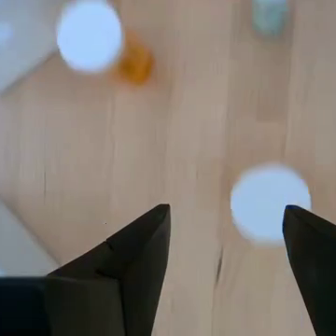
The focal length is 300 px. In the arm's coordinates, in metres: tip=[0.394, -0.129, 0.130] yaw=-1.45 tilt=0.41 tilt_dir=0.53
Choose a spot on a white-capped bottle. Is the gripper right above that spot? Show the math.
White-capped bottle: pixel (269, 201)
Going straight down, the gripper lands at: (236, 206)
Error right in the image ≈ 0.018 m
Error up in the image ≈ 0.003 m
Image right, in the arm's axes = (cos(yaw), sin(yaw)) = (cos(-1.45), sin(-1.45)) = (0.121, -0.993)
Image up, in the arm's axes = (-sin(yaw), cos(yaw)) = (0.993, 0.121)
Move = error right × image right + error up × image up = 0.018 × (0.121, -0.993) + 0.003 × (0.993, 0.121) = (0.005, -0.018) m
New position = tip + move = (0.394, -0.129) + (0.005, -0.018) = (0.399, -0.147) m
Length of the move = √(0.005² + (-0.018)²) = 0.019 m
Lined up (within 0.02 m)? 0.019 < 0.02, so yes
